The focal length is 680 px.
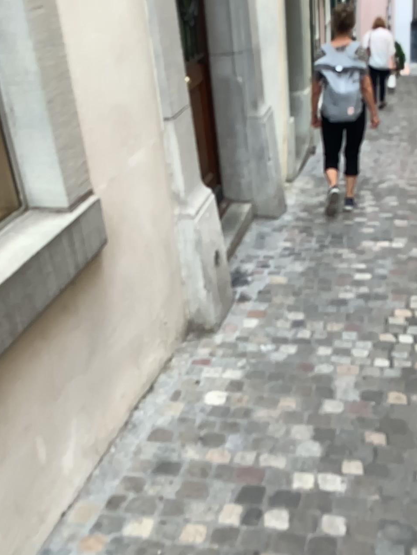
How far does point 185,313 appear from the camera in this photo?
3.47 metres

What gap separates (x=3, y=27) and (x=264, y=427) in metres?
1.67

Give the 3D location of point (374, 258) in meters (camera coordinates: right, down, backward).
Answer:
(1.07, -0.12, -4.32)

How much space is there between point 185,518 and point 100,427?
0.57m

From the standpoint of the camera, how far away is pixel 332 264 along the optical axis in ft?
14.0

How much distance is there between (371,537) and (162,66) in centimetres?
216

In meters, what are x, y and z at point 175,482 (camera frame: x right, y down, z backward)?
(-0.11, 0.71, -2.35)

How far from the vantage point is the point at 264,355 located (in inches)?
126

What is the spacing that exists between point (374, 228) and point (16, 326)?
137 inches

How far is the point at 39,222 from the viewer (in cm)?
216

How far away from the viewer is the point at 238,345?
10.9 ft

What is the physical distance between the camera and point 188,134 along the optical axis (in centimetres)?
340

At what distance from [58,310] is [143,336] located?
2.74ft

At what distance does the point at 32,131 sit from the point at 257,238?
9.19ft

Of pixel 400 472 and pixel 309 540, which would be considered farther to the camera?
pixel 400 472

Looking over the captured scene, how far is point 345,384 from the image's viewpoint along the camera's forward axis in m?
2.89

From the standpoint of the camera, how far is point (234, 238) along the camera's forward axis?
486 centimetres

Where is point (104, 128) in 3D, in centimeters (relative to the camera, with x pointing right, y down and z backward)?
(-38, -55, -252)

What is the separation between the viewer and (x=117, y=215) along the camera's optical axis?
8.63 feet
